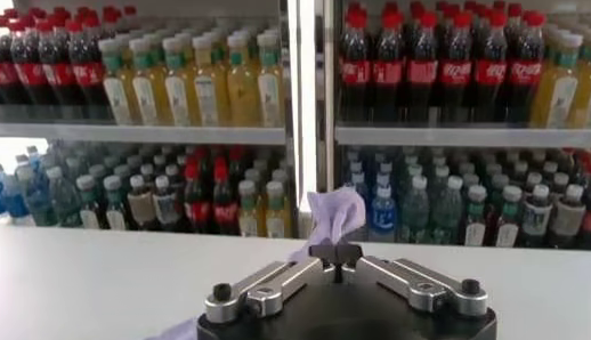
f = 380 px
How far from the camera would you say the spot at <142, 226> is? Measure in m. roughly 1.039 meters
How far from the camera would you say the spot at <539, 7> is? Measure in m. roughly 0.990 meters
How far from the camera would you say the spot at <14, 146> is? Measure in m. roughly 1.288 meters
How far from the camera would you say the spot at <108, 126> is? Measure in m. roughly 0.928 meters
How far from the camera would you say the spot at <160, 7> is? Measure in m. roughly 1.159 meters
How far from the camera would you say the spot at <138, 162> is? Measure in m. roughly 1.115 meters
